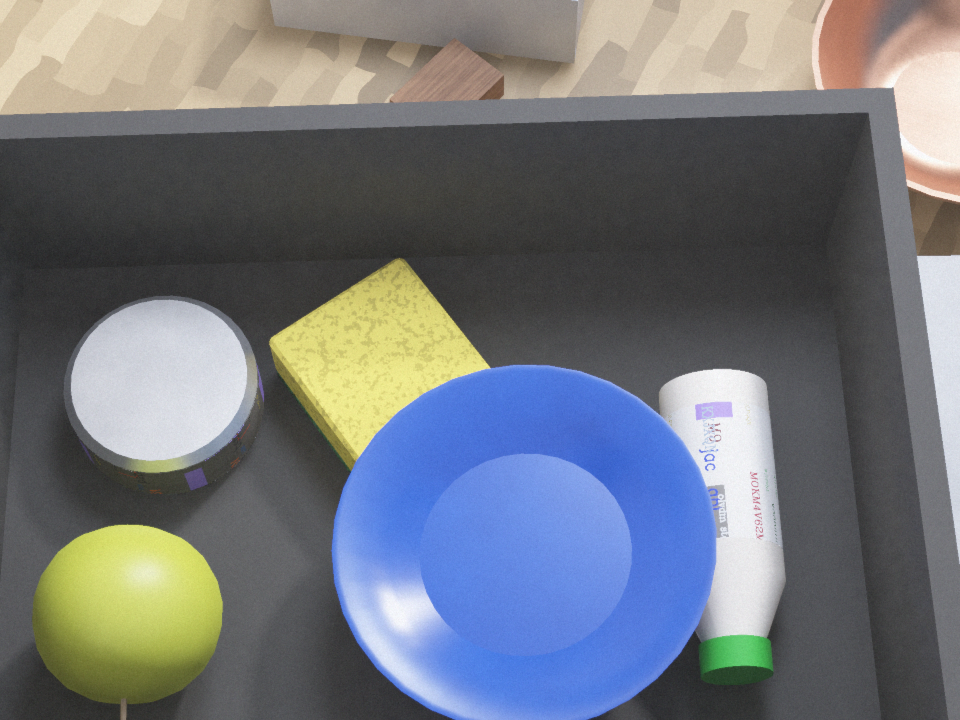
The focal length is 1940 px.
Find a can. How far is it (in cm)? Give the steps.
Pixel: (164, 394)
Edges: (130, 303), (199, 487)
Apparent span = √((199 − 130)² + (487 − 303)²) = 197 px
Actual span ≈ 8.8 cm
Distance = focal length × actual span / apparent span = 1940 × 8.8 / 197 = 86.7 cm
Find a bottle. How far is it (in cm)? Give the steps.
Pixel: (742, 516)
Edges: (710, 370), (743, 683)
Apparent span = √((743 − 710)² + (683 − 370)²) = 315 px
Actual span ≈ 13.3 cm
Distance = focal length × actual span / apparent span = 1940 × 13.3 / 315 = 81.9 cm
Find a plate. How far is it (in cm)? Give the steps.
Pixel: (524, 546)
Edges: (332, 542), (716, 542)
Apparent span = 716 − 332 = 384 px
Actual span ≈ 15.7 cm
Distance = focal length × actual span / apparent span = 1940 × 15.7 / 384 = 79.3 cm
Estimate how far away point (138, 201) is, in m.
0.853
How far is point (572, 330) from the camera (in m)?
0.892
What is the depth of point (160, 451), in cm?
83.2
